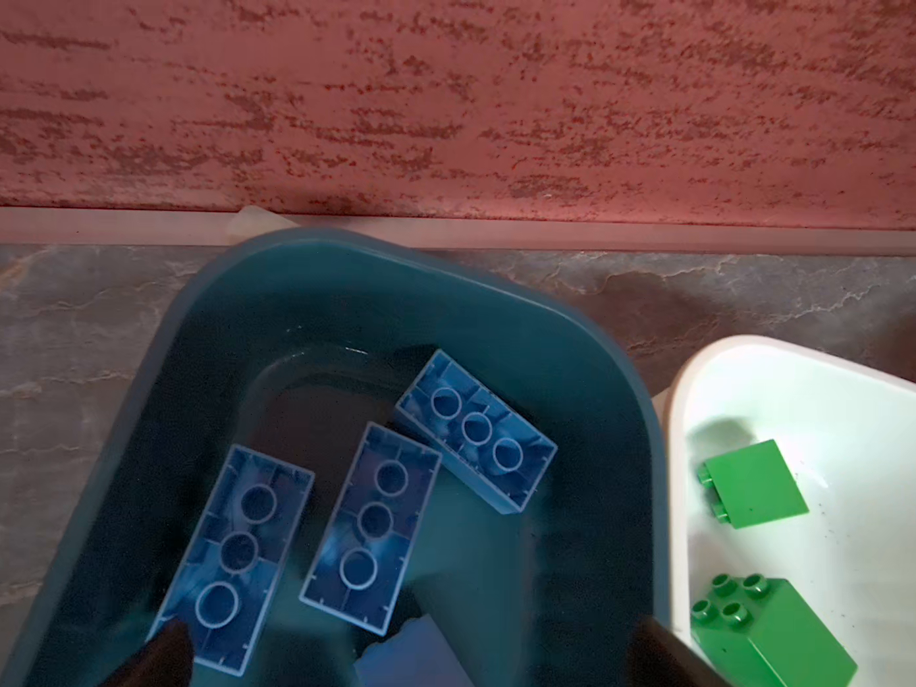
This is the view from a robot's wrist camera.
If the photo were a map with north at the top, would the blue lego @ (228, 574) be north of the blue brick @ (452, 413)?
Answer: No
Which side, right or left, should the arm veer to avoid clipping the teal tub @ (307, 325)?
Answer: Right
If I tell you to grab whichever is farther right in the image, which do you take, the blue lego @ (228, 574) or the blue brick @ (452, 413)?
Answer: The blue brick
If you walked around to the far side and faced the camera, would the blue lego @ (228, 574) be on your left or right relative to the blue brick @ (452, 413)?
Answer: Right
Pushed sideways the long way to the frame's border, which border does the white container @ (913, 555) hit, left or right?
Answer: Left
